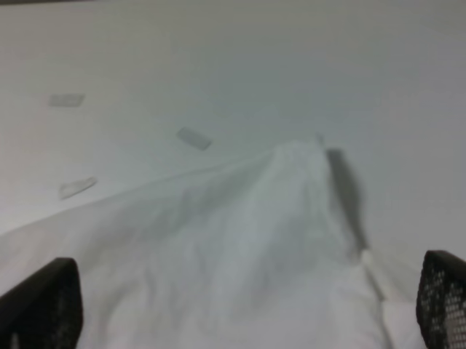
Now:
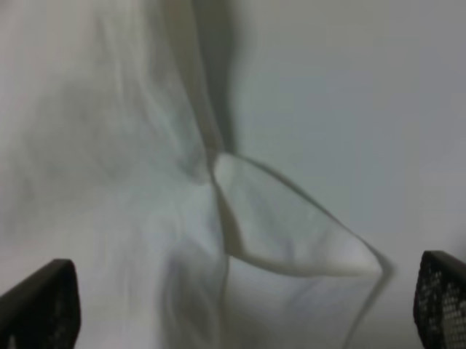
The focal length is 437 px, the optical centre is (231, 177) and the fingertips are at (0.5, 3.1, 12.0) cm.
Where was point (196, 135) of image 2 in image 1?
[350, 239]
